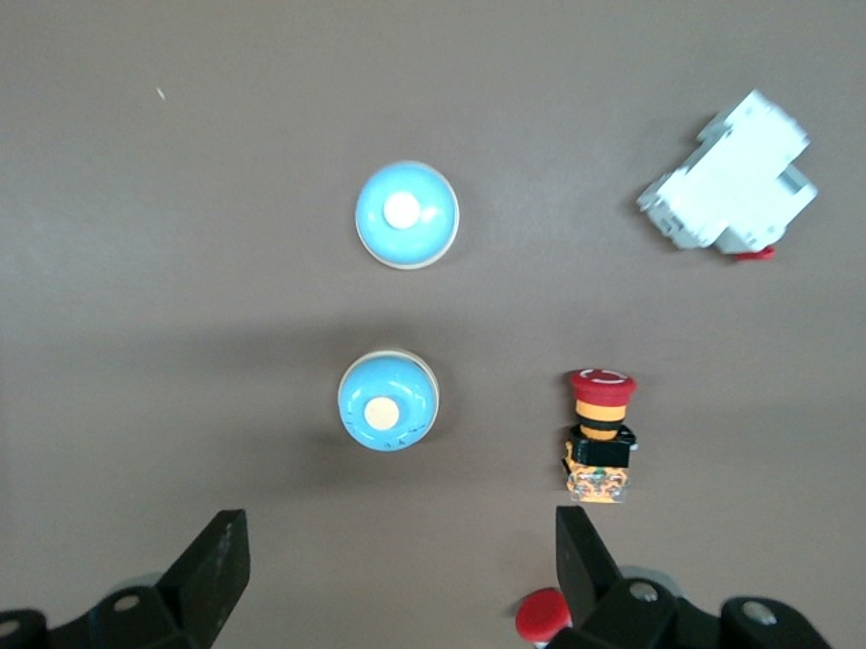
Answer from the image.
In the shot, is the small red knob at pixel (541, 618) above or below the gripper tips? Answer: The small red knob at pixel (541, 618) appears below the gripper tips in the shot.
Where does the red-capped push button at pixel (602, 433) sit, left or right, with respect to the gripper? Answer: The red-capped push button at pixel (602, 433)? right.
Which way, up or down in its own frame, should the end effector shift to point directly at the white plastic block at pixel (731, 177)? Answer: In gripper coordinates, the vertical direction toward the white plastic block at pixel (731, 177) is up.
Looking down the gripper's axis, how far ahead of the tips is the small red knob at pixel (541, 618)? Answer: I'd say 14.9 centimeters.
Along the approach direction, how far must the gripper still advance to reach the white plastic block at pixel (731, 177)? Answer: About 13.6 centimeters along the axis.
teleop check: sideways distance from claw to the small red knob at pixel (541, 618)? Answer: Looks like 7.9 centimeters right.
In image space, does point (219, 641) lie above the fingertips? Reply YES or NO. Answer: NO.
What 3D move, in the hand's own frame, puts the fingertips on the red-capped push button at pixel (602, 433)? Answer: It's 11.2 centimeters right, 2.1 centimeters down and 14.5 centimeters forward in the gripper's frame.
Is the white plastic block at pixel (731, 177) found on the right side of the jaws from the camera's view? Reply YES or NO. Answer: YES.
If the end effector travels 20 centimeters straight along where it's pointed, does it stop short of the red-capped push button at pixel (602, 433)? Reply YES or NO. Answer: NO.
